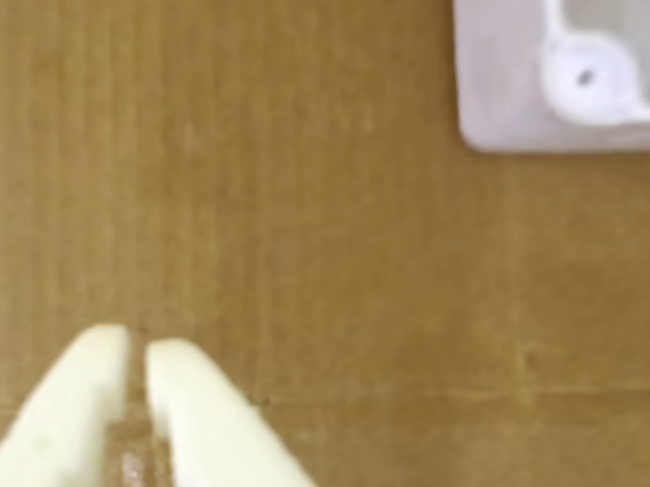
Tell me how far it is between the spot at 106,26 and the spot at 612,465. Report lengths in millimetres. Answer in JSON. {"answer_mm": 111}
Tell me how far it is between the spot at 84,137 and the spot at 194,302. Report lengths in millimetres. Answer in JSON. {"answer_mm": 33}
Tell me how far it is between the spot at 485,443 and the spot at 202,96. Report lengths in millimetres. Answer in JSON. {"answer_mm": 74}
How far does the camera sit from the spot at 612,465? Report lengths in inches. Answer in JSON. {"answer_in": 7.7}
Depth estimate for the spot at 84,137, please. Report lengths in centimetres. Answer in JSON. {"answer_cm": 19.4}
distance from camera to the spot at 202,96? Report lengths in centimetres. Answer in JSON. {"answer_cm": 19.6}
